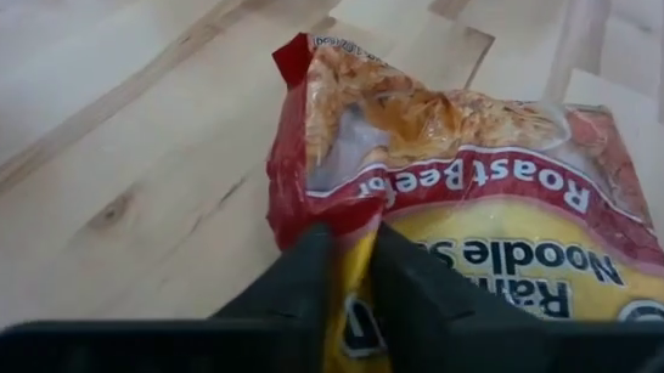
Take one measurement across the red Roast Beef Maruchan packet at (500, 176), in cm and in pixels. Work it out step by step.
Physical size ≈ 10.3 cm
Edge pixels: (269, 224), (626, 151)
Size in the image = sqrt((626 - 269)^2 + (224 - 151)^2) = 364 px
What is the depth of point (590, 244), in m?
0.09
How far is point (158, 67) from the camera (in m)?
0.18
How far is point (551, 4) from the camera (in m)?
0.25
